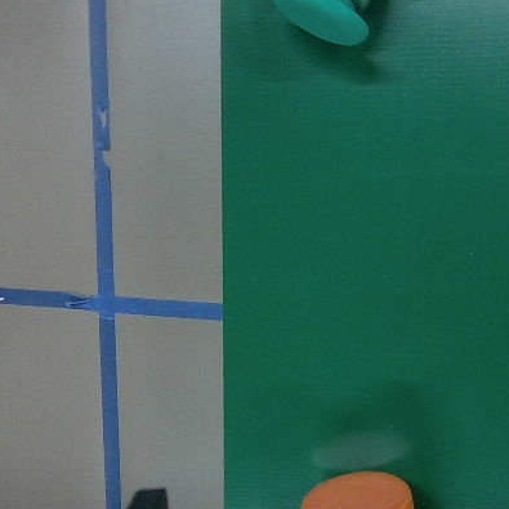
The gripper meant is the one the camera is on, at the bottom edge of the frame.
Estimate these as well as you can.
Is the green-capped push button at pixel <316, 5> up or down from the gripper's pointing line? up
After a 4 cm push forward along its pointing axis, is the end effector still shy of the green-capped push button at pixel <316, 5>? yes
